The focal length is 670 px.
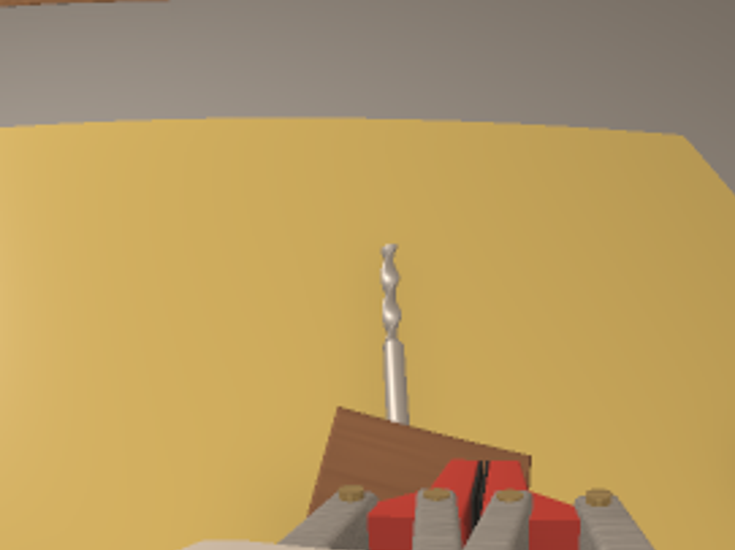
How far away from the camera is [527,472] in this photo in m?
0.161

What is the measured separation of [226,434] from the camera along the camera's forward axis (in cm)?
21.4

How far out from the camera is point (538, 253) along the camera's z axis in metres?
0.303

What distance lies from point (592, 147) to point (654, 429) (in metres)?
0.200

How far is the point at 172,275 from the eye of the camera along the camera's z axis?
257 millimetres

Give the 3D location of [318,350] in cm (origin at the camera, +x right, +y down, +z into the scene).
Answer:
(-1.8, 2.8, 24.4)

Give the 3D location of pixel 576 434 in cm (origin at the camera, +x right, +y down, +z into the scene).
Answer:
(7.6, 6.0, 23.4)

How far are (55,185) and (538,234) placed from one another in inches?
8.97

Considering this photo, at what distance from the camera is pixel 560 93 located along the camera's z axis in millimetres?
2359

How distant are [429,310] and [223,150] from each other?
0.428 ft

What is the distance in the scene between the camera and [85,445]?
0.201 metres

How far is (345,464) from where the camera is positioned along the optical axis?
0.513 ft

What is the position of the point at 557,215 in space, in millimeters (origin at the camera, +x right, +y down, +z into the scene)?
(96, -30, 327)

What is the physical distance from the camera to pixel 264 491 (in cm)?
20.2

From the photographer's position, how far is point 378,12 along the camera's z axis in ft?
8.397
